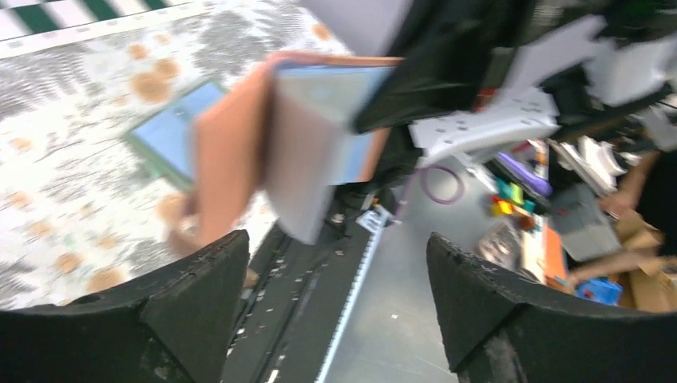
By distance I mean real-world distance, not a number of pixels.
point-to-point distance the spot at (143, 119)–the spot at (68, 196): 12.7 cm.
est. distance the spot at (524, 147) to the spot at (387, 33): 50.8 cm.
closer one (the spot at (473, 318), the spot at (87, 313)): The spot at (87, 313).
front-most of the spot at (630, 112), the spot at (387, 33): The spot at (630, 112).
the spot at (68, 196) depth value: 35.6 cm.
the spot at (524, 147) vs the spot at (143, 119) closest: The spot at (143, 119).
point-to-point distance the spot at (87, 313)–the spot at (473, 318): 9.0 cm.
